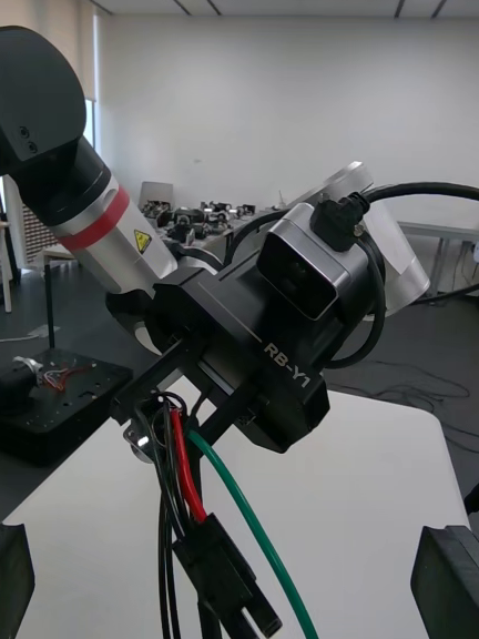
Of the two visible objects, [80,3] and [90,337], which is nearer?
[90,337]

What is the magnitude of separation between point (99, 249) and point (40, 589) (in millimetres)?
462

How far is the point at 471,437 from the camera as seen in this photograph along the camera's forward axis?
7.716 ft

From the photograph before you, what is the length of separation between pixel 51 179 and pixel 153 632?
0.533 meters

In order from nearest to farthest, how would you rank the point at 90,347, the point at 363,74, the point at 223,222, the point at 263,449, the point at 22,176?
the point at 22,176
the point at 263,449
the point at 90,347
the point at 223,222
the point at 363,74

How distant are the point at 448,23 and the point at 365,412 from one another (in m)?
4.272

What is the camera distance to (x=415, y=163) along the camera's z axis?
4236mm

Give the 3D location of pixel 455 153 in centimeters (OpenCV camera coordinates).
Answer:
(202.1, -155.5, 413.5)

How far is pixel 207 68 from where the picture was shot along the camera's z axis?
440.8 centimetres

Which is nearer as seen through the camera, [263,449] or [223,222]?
[263,449]

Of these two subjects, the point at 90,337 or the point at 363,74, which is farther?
the point at 363,74

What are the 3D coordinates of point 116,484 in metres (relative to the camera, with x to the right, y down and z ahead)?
(-0.217, 0.292, 0.760)

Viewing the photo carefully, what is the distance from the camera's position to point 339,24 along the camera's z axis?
406.5 cm

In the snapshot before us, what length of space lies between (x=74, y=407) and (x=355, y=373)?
1859mm

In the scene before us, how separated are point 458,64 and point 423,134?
2.026ft

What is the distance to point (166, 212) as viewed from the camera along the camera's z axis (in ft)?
11.300

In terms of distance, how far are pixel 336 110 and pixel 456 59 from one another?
3.561 feet

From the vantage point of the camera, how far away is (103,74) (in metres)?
4.677

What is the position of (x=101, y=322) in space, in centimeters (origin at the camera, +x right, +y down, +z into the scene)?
(-107.3, 2.2, 336.3)

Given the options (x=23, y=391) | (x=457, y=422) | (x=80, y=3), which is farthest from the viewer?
(x=80, y=3)

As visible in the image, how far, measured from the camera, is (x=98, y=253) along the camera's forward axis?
1.451 ft

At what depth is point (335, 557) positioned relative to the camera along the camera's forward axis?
0.656 m

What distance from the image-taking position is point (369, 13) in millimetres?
3970
